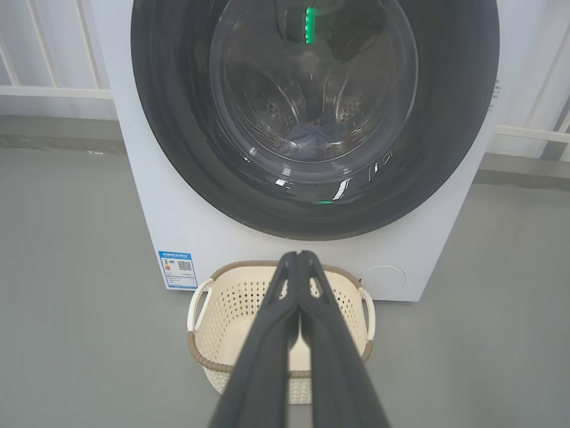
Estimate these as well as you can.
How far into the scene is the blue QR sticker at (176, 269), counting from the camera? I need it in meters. 0.625
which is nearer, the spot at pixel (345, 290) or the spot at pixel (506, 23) spot at pixel (506, 23)
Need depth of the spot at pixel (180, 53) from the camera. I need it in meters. 0.377
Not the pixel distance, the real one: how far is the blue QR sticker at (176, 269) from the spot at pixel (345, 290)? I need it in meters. 0.348
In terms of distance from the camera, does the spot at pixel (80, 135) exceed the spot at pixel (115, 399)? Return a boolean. true
